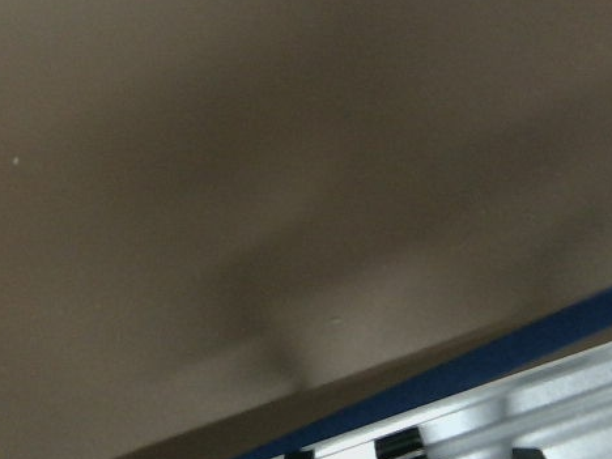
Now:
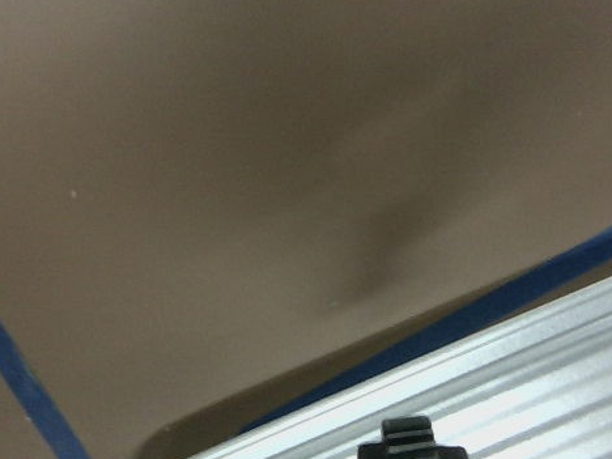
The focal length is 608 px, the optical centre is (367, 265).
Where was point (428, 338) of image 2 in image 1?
[453, 372]
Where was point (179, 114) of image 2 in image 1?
[157, 63]
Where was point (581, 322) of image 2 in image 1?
out of view
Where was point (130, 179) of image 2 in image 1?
[88, 142]
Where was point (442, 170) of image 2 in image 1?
[488, 160]
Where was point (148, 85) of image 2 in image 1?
[120, 23]
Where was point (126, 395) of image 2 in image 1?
[63, 418]
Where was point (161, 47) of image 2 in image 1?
out of view
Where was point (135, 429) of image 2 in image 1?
out of view
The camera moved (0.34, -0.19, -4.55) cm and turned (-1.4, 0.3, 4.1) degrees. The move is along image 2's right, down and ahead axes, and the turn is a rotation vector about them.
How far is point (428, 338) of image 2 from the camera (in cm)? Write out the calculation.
Same point in image 1: (453, 372)
Lens distortion: small
With the camera's turn undone = (453, 372) rotated by (1.4, -0.3, -4.1) degrees = (456, 350)
Parallax in x = 456 − 428 = 28 px
Pixels from centre = 456 − 367 = 89 px
Depth = (focal length × move right − pixels from centre × move ahead) ÷ parallax = (608 × 0.34 − 89 × (-4.55)) ÷ 28 = (206.72 − (-404.95)) ÷ 28 = 611.67 ÷ 28 = 21.8 cm
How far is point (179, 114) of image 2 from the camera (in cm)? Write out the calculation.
Same point in image 1: (157, 63)
Lens distortion: small
With the camera's turn undone = (157, 63) rotated by (1.4, -0.3, -4.1) degrees = (137, 62)
Parallax in y = 62 − 114 = -52 px
Pixels from centre = 62 − 265 = -203 px
Depth = (focal length × move down − pixels from centre × move ahead) ÷ parallax = (608 × (-0.19) − (-203) × (-4.55)) ÷ (-52) = (-115.52 − 923.65) ÷ (-52) = -1039.17 ÷ (-52) = 20.0 cm
